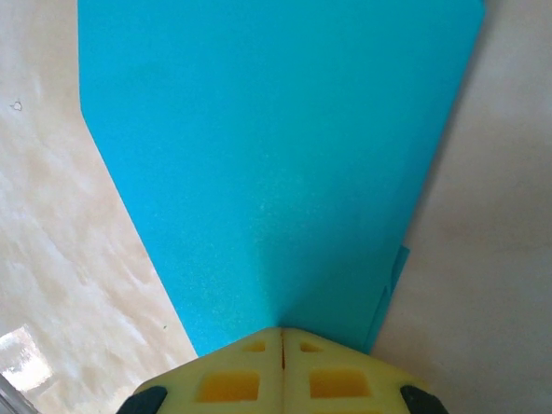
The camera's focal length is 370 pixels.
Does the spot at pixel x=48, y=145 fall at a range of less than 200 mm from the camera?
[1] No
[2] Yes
2

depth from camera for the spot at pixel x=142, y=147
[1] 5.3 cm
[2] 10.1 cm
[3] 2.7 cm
2

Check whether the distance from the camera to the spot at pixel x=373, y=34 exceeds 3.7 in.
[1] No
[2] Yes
1

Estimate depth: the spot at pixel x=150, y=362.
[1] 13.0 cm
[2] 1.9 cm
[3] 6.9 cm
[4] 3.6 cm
1

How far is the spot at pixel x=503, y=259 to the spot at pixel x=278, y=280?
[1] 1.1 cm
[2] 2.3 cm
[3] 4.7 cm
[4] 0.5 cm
3

